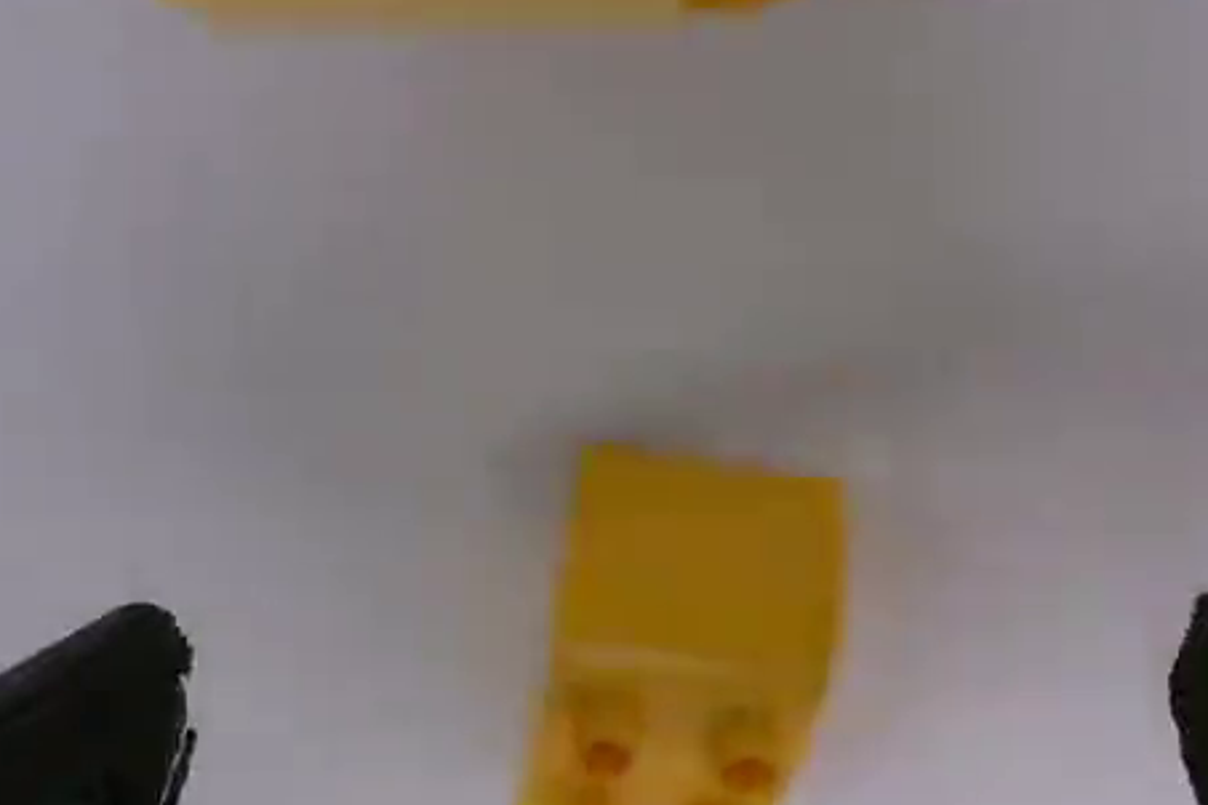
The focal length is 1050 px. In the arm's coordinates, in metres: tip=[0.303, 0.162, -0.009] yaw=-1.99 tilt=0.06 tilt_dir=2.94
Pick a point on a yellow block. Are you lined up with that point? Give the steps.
Yellow block: pixel (692, 622)
Going straight down, the gripper lands at: (685, 506)
Error right in the picture ≈ 0.001 m
Error up in the picture ≈ -0.009 m
Picture right, in the arm's axes = (cos(yaw), sin(yaw)) = (cos(-1.99), sin(-1.99)) = (-0.407, -0.913)
Picture up, in the arm's axes = (-sin(yaw), cos(yaw)) = (0.913, -0.407)
Move = error right × picture right + error up × picture up = 0.001 × (-0.407, -0.913) + (-0.009) × (0.913, -0.407) = (-0.009, 0.003) m
Target = tip + move = (0.303, 0.162) + (-0.009, 0.003) = (0.294, 0.165) m
Length of the move = √((-0.009)² + 0.003²) = 0.009 m
Lined up (within 0.02 m)? 0.009 < 0.02, so yes
